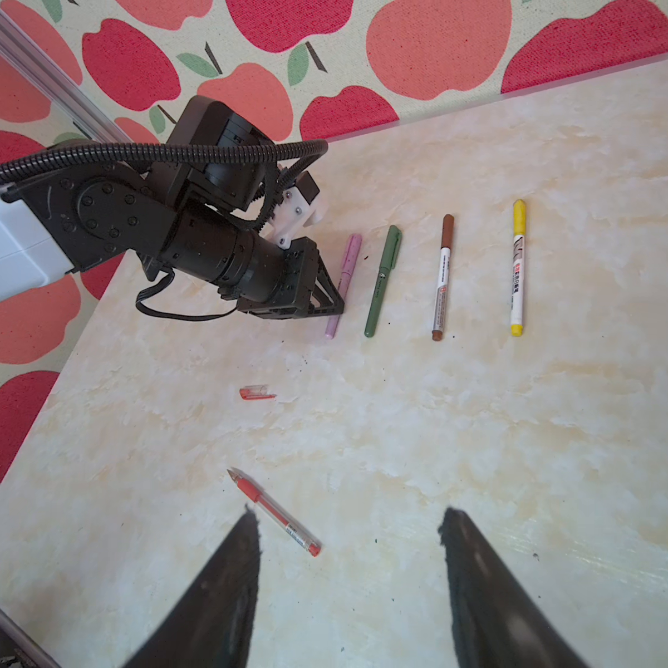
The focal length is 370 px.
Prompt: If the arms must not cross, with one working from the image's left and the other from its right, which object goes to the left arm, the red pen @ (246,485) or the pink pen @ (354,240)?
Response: the red pen

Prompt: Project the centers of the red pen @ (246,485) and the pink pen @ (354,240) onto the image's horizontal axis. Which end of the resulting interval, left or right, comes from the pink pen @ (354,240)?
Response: right

